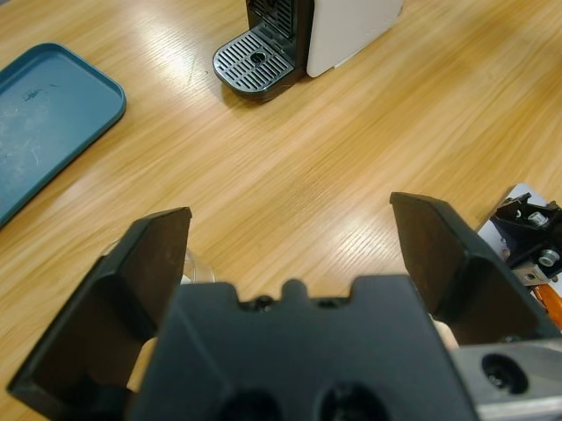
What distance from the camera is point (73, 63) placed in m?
0.323

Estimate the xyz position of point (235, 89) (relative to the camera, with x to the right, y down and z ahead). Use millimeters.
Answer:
(-59, -160, 301)

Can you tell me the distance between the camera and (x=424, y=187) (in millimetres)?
308

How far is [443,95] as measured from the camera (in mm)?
349

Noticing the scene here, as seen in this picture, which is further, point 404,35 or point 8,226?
point 404,35

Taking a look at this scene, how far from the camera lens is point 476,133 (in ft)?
1.097

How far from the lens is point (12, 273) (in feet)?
0.825

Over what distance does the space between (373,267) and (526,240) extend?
15.8 cm

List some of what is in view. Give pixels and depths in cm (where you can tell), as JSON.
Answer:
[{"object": "glass", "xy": [195, 264]}, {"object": "drip grate", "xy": [255, 64], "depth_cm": 31.0}]

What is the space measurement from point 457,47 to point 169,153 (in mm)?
433

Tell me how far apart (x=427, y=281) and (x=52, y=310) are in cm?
31.9

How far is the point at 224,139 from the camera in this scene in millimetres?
309

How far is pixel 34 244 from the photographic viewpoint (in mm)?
261

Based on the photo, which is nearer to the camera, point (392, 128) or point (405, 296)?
point (405, 296)

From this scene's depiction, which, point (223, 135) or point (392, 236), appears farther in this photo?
point (223, 135)

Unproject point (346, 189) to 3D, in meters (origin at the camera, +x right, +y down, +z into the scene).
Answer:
(0.069, -0.045, 0.301)

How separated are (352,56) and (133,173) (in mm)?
322

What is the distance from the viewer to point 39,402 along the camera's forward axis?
2.08 inches
